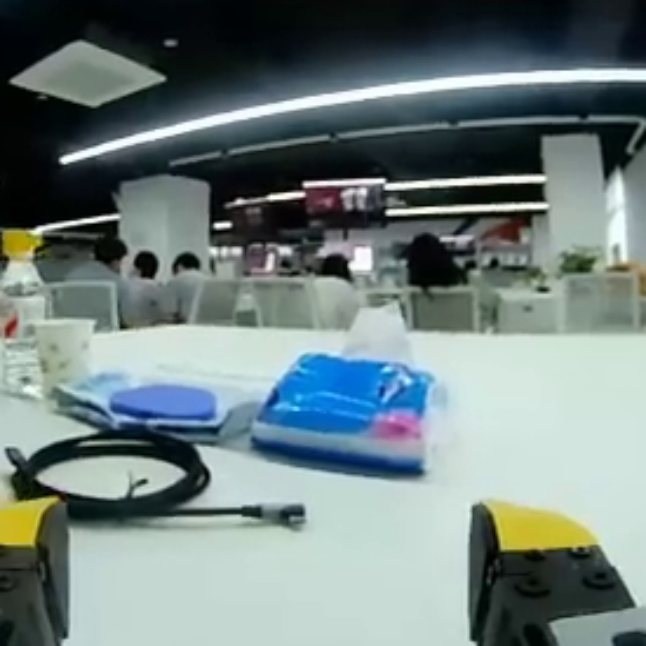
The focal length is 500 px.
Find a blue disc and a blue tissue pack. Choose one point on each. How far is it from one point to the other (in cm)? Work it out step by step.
Blue disc: pixel (149, 402), depth ≈ 46.0 cm
Blue tissue pack: pixel (337, 409), depth ≈ 35.4 cm
Gap in the image plane ≈ 16.1 cm
Depth gap = 46.0 - 35.4 = 10.6 cm
Distance = sqrt(gap in the image plane^2 + depth gap^2) = sqrt(16.1^2 + 10.6^2) = 19.3 cm
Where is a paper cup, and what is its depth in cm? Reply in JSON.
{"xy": [64, 339], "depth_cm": 53.3}
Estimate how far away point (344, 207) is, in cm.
370.1
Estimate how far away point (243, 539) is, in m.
0.23
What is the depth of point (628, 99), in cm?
351.2
